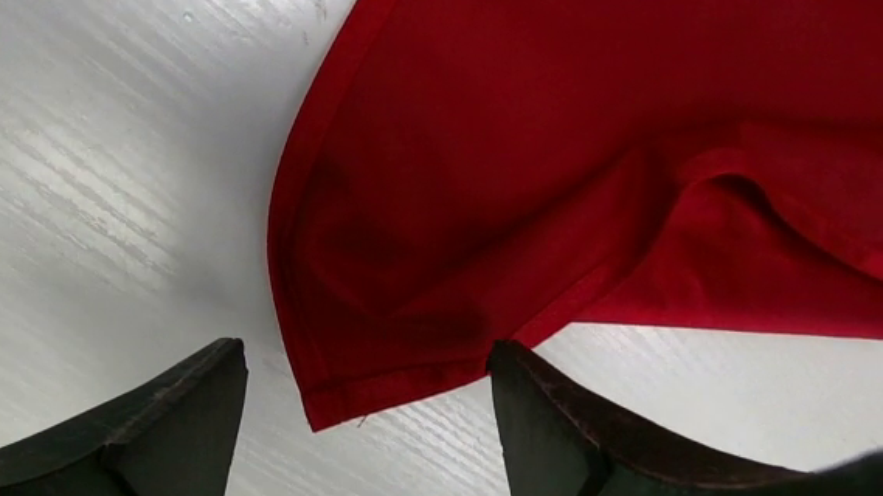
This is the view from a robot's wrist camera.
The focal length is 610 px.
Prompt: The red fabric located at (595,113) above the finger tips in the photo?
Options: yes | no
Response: yes

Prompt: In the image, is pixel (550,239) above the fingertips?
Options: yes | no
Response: yes

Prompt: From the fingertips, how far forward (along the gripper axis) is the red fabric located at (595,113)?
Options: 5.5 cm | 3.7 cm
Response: 5.5 cm

